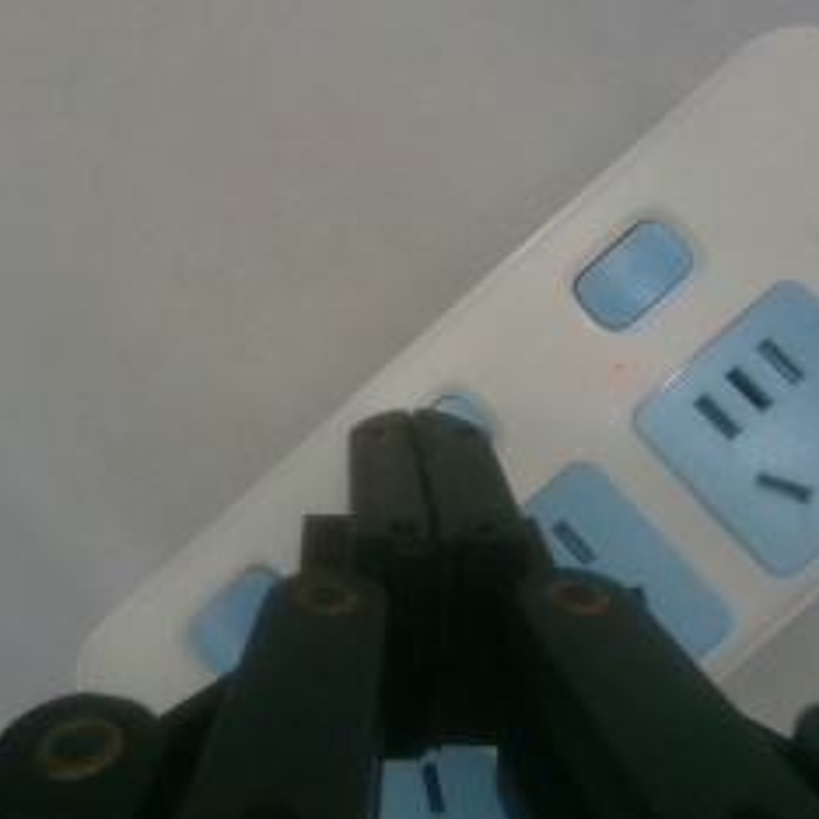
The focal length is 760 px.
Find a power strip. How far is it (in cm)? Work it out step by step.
Position in the image: (768, 337)
Endpoints: (449, 316), (747, 651)
Span in pixels = √((747 − 449)² + (651 − 316)²) = 448 px
Real span ≈ 6.8 cm
Depth = focal length × real span / span in pixels = 760 × 6.8 / 448 = 11.5 cm
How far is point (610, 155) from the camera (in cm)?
15.1
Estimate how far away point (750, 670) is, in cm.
13.9
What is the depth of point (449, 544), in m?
0.076
